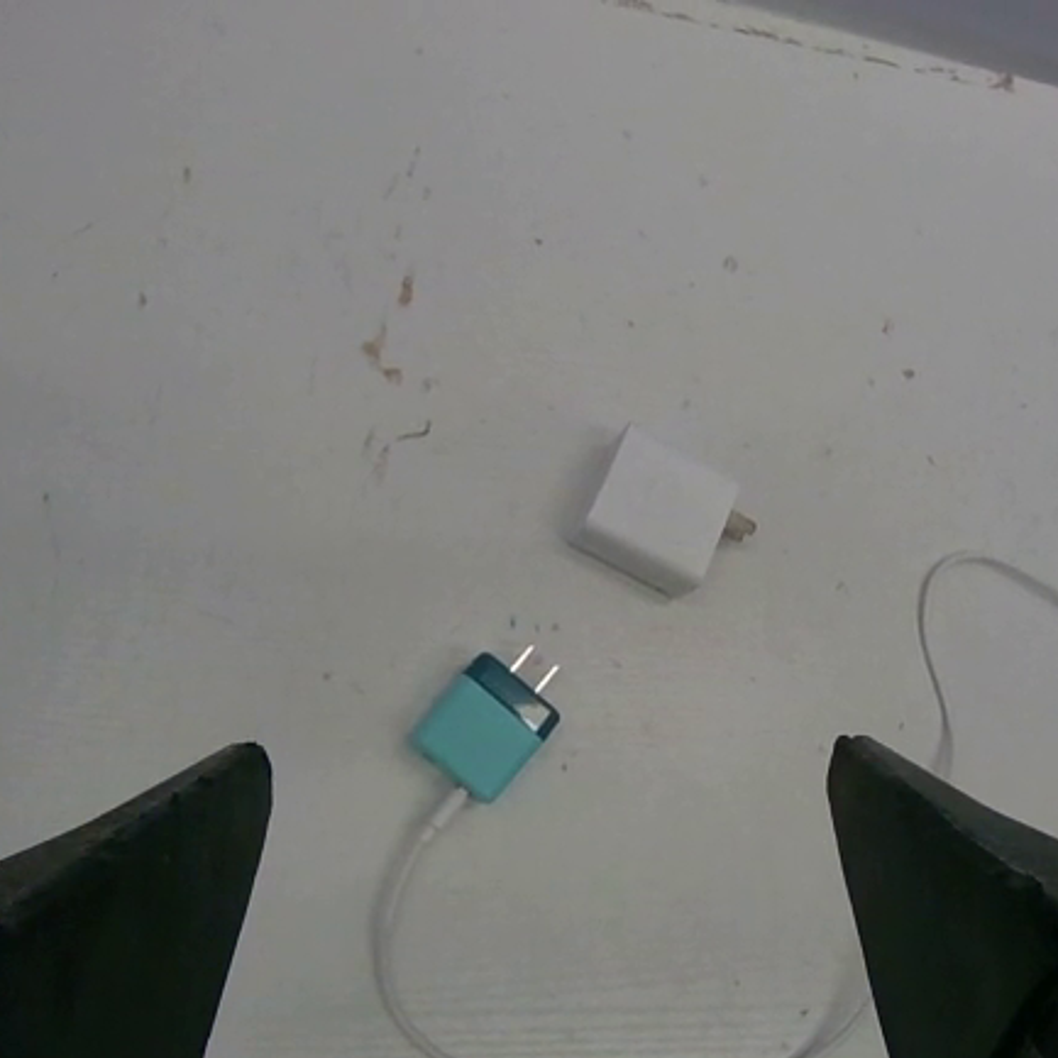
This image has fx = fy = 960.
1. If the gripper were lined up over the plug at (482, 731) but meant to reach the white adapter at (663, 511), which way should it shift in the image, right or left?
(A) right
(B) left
(A)
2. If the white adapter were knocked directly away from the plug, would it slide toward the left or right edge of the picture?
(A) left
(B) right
(B)
